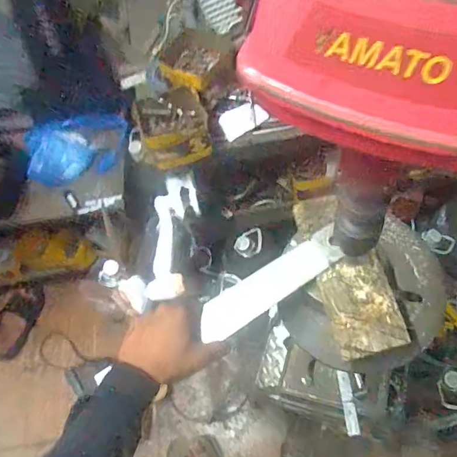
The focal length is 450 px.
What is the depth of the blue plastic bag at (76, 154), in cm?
130.1
